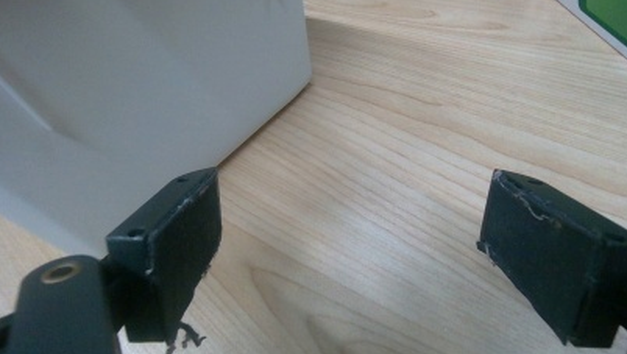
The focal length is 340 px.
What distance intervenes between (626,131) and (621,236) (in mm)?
136

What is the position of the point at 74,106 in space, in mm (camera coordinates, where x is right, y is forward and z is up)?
(-72, 102, 21)

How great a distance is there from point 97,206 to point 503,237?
13.3 centimetres

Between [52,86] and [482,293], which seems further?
[482,293]

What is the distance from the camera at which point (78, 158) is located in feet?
0.361

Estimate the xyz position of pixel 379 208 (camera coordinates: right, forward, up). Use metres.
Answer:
(0.029, 0.148, -0.014)

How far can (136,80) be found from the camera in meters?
0.115

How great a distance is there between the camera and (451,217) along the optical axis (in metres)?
0.141

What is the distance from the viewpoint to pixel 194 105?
141 mm

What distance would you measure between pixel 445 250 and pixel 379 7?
0.701 feet

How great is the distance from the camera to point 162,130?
0.438ft

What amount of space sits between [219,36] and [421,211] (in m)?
0.110

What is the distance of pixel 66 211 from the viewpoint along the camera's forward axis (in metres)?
0.114

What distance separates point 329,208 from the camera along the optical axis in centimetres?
15.2

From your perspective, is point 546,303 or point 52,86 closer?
point 546,303

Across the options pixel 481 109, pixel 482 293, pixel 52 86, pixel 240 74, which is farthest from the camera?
pixel 481 109

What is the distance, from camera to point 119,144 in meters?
0.120

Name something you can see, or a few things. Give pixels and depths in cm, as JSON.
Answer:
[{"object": "box wall", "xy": [128, 86], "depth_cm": 11.3}]
